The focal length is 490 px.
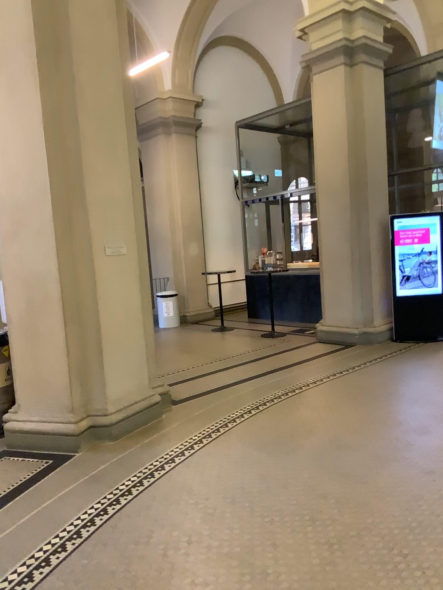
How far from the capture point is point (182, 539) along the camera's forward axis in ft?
8.58

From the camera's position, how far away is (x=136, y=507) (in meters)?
2.97

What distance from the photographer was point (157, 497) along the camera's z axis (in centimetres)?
306

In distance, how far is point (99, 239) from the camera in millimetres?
4109

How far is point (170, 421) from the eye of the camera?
14.4 ft

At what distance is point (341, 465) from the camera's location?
3.32m

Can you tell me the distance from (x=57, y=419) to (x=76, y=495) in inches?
38.2

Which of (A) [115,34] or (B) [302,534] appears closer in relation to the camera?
(B) [302,534]

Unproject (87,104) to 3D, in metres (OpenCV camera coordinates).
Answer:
(-1.09, -1.52, 4.03)

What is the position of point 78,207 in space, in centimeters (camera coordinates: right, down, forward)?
(-115, -66, 397)

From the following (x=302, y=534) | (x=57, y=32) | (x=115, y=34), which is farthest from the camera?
(x=115, y=34)

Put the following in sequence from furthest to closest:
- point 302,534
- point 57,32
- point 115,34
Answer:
point 115,34
point 57,32
point 302,534

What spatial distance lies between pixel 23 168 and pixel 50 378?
1.70m

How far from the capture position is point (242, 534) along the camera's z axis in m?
2.62

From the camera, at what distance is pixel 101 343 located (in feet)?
13.6

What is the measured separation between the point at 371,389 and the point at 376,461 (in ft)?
5.12

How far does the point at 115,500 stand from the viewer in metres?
3.07

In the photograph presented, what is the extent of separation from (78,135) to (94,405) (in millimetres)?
2231

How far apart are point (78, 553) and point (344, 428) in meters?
2.23

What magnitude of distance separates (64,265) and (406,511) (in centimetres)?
294

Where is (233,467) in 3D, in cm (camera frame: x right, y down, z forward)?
(9, 124, 340)

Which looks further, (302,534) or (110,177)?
(110,177)
